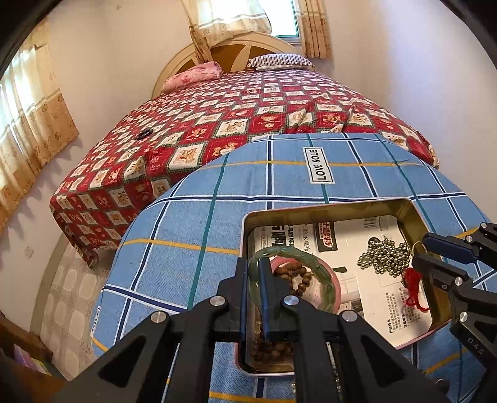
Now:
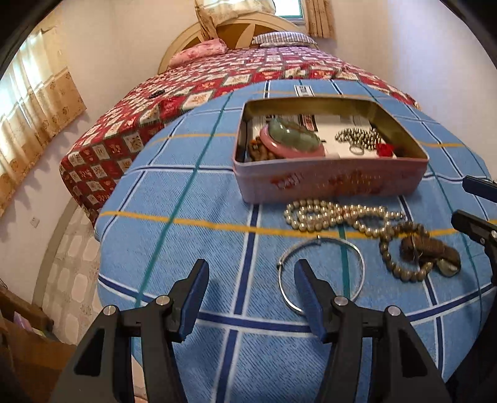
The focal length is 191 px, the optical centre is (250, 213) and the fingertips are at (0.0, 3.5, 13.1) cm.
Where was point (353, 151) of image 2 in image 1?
[377, 282]
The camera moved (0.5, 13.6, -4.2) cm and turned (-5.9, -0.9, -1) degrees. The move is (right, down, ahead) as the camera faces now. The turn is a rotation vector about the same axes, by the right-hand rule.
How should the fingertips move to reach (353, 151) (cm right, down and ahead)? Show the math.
Match in image 1: (377, 282)
Lens distortion: too large to triangulate
Depth by eye ~ 20.4 cm
Right of the camera ~ 12.8 cm
Down from the camera ~ -7.7 cm
Offset = (right, down, depth) - fingertips = (12.8, -7.7, 20.4) - (0.0, 3.5, 13.1) = (12.8, -11.2, 7.3) cm
Is that point where the fingertips would close? no
